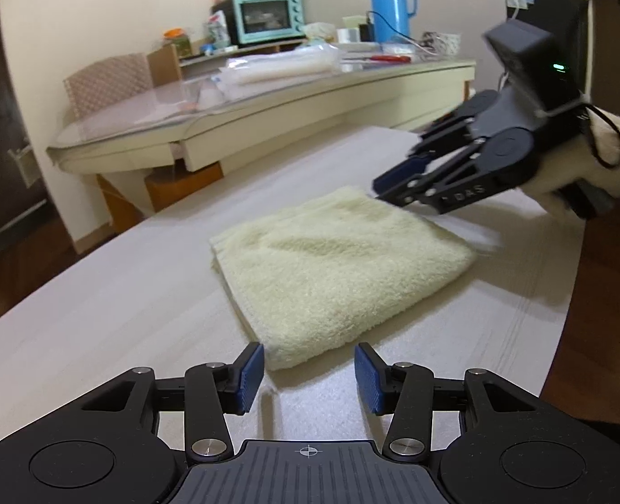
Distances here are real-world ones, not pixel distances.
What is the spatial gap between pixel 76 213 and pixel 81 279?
1606mm

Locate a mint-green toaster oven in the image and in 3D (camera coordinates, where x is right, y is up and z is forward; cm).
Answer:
(269, 17), at (-21.5, 127.4, 148.8)

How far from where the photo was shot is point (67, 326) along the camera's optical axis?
0.220 m

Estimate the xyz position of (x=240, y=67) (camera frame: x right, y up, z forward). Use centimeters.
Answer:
(-10.6, 28.6, 45.7)

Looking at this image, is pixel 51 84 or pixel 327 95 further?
pixel 51 84

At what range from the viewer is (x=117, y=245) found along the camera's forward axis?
0.313 m

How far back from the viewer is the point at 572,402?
0.651 m

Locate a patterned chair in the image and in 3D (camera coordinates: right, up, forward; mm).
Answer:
(104, 84), at (-948, 794, 1208)

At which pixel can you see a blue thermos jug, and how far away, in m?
(390, 5), 0.841 m

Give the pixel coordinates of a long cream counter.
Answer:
(307, 102)

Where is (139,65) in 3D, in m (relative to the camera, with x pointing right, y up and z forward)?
(-0.828, 0.923, 1.303)

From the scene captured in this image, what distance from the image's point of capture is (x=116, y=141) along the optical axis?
344 millimetres

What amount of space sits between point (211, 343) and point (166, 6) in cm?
188.8

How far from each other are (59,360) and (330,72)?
520 mm

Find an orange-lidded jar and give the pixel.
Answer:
[176,41]

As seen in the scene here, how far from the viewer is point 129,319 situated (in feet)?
0.724

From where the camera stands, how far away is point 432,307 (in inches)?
7.70

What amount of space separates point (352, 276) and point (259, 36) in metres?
1.751

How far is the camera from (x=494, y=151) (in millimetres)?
193

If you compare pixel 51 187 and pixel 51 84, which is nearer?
pixel 51 84

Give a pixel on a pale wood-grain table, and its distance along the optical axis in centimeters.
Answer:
(104, 296), 24.8 centimeters

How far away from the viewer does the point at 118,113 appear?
534 mm

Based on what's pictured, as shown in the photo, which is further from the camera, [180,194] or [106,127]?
[106,127]
